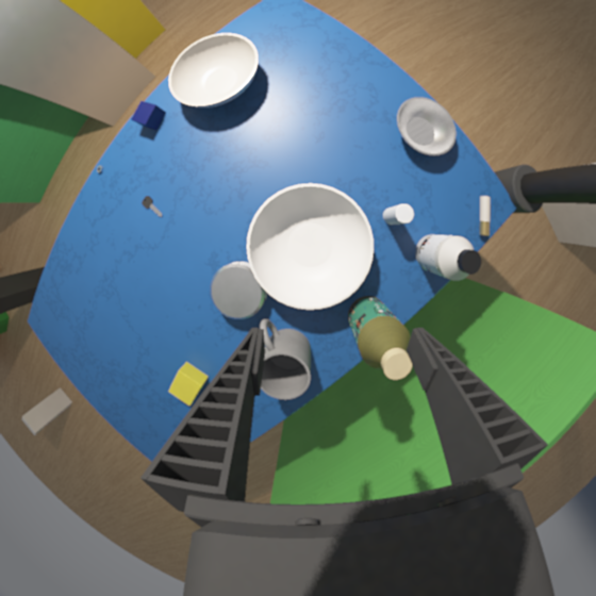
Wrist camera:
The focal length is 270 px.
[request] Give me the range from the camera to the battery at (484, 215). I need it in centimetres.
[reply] 36.2
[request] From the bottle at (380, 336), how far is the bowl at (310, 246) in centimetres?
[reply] 18.1
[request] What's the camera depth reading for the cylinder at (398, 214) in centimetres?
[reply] 32.5
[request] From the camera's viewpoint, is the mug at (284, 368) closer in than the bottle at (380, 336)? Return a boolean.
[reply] false
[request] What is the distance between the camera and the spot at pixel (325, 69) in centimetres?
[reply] 33.6
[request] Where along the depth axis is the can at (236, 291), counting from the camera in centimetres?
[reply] 39.6
